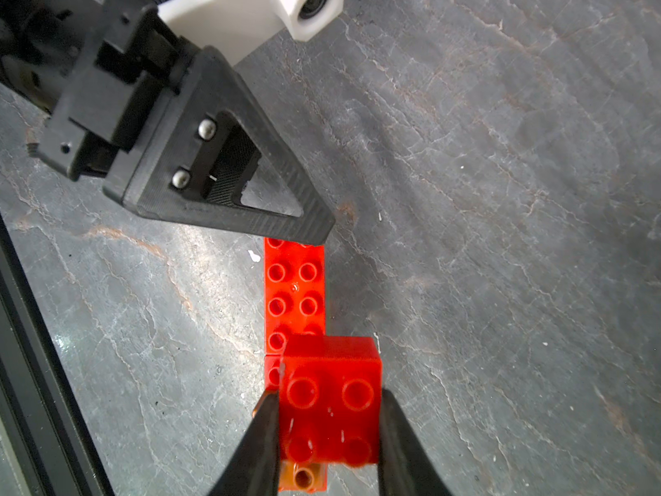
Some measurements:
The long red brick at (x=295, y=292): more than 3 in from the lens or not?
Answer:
yes
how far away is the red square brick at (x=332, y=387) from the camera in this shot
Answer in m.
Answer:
around 0.08 m
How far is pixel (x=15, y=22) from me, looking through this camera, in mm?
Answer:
around 111 mm
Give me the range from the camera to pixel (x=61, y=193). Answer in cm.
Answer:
around 24 cm
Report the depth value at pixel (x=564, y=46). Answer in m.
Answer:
around 0.21 m
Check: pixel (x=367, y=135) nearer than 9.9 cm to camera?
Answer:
no
